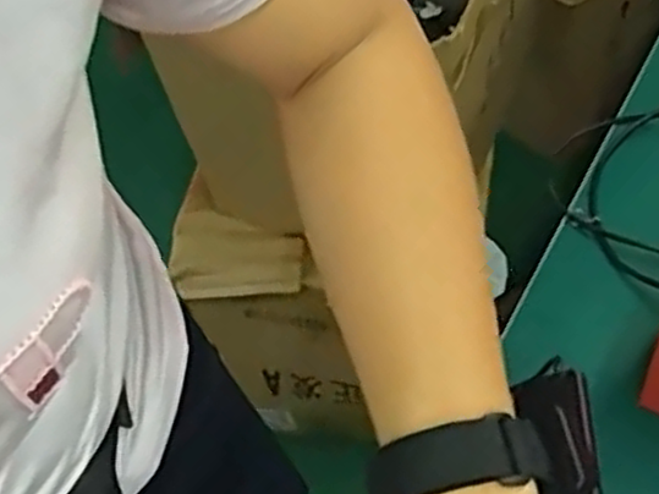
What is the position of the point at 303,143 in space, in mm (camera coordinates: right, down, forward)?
(-11, -45, 378)

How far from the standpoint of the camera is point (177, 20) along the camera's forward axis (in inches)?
11.94

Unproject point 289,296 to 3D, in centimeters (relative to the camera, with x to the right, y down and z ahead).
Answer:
(-5.4, 6.7, 120.0)

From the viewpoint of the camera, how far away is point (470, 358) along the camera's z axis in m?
0.329

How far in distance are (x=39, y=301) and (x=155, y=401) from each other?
253 mm

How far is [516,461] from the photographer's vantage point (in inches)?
12.35

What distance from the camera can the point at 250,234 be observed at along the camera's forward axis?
1235 mm

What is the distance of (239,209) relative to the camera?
131.2 cm

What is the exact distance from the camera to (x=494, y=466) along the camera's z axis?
0.312m

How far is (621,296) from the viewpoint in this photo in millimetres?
669

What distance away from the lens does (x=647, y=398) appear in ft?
1.938

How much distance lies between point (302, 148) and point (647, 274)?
385 millimetres

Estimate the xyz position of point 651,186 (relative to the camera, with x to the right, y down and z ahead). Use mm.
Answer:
(286, -54, 745)

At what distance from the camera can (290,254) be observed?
1223 mm
